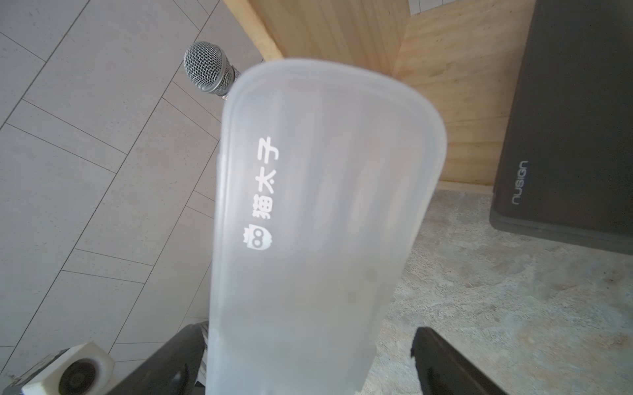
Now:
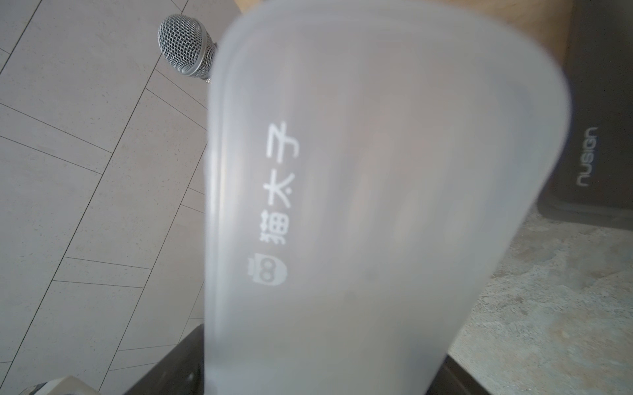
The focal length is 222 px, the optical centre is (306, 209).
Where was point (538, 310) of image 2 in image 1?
[508, 317]
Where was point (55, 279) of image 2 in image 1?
[64, 269]
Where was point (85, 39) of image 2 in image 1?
[113, 52]
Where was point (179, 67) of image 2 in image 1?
[200, 85]
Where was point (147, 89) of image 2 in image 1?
[164, 98]
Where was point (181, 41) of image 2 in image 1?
[204, 65]
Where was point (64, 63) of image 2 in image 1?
[92, 72]
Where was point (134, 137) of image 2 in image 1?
[148, 140]
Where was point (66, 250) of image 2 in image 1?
[76, 242]
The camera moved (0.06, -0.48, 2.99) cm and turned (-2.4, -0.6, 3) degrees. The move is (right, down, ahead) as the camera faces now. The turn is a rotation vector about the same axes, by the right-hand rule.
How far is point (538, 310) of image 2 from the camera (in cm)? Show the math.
Same point in image 1: (508, 317)
Lens distortion: small, but non-square pixels can throw off triangulation
Depth by eye ≈ 25.7 cm
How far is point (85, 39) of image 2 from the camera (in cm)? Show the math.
Same point in image 1: (113, 52)
Lens distortion: small, but non-square pixels can throw off triangulation
Depth by eye ≈ 33.1 cm
